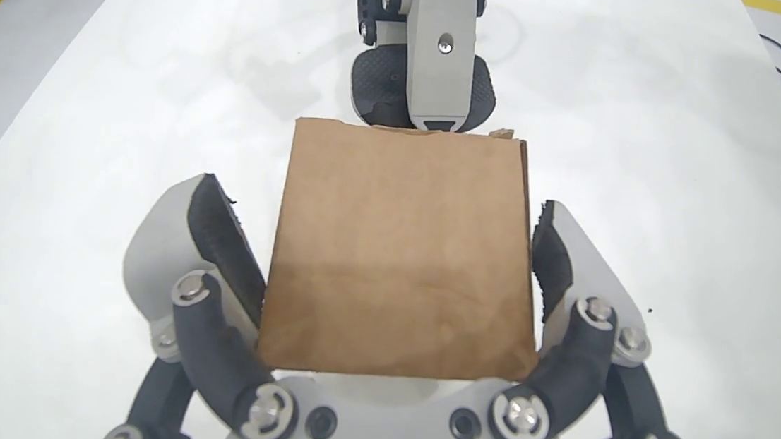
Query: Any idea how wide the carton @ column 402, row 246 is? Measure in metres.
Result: Approximately 0.080 metres
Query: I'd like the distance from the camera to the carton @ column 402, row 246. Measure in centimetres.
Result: Approximately 10.4 centimetres
